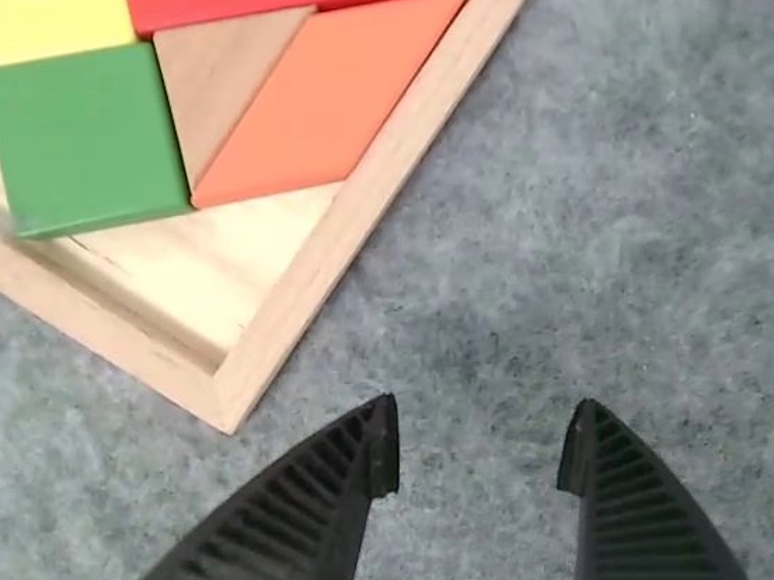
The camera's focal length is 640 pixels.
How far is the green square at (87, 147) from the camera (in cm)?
13.2
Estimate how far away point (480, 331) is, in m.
0.153
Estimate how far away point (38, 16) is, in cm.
13.5
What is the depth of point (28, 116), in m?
0.134
